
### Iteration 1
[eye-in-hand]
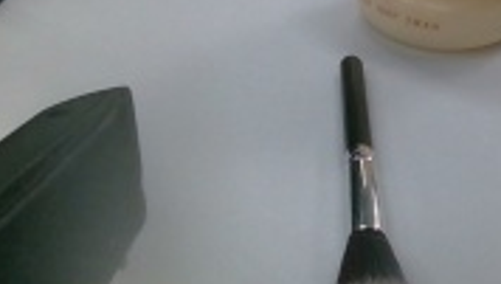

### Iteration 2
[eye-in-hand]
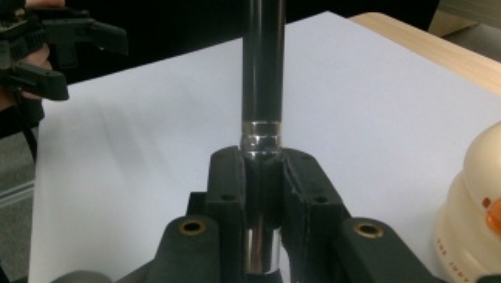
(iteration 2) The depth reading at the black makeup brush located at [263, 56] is 8 centimetres.
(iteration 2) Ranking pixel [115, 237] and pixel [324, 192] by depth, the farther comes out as pixel [115, 237].
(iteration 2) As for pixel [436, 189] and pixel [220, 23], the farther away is pixel [220, 23].
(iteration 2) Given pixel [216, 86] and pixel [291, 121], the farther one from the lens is pixel [216, 86].
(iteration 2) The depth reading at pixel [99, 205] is 31 centimetres.
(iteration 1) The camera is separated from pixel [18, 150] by 7 centimetres.
